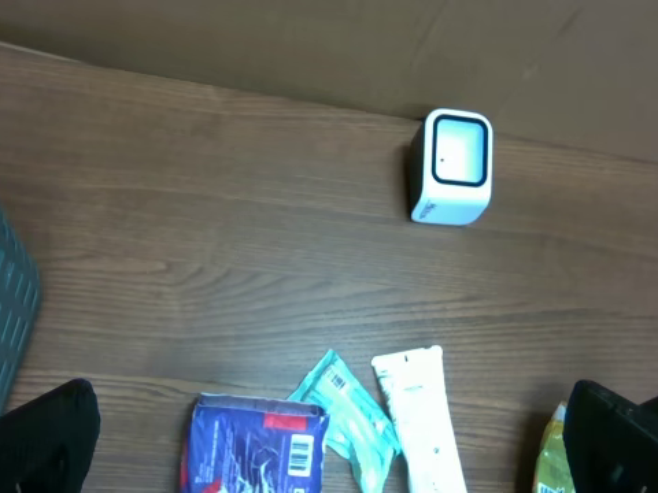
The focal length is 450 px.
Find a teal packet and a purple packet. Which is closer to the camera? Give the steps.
Teal packet: pixel (363, 438), depth ≈ 43.3 cm
Purple packet: pixel (254, 451), depth ≈ 37.8 cm
Compare the depths: 37.8 < 43.3
Answer: purple packet
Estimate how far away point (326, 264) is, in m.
0.527
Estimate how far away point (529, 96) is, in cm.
59.4
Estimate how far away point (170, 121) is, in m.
0.558
